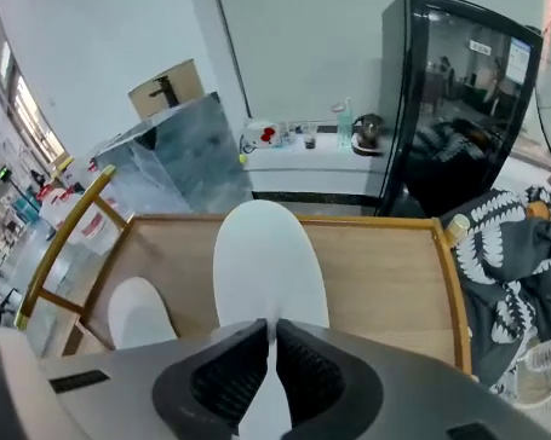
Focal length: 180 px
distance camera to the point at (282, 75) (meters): 0.896
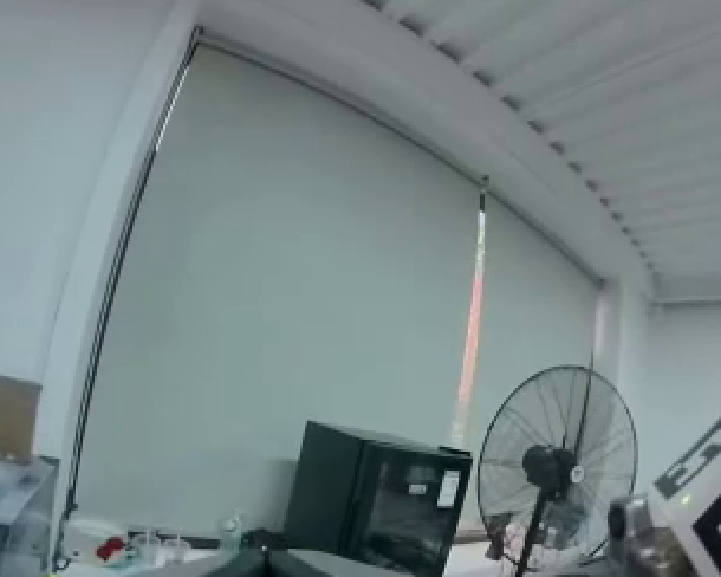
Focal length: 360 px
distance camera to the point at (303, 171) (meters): 1.625
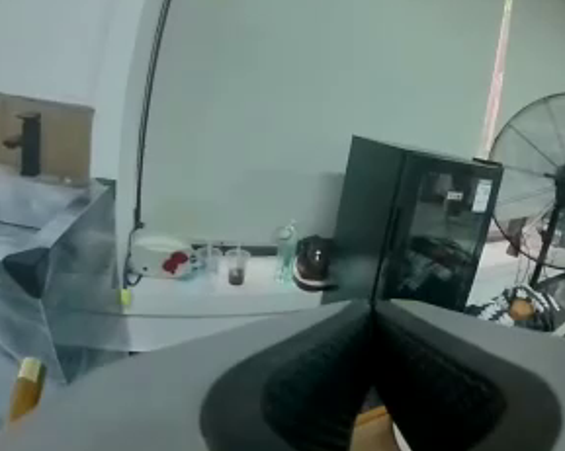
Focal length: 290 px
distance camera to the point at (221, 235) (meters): 1.328
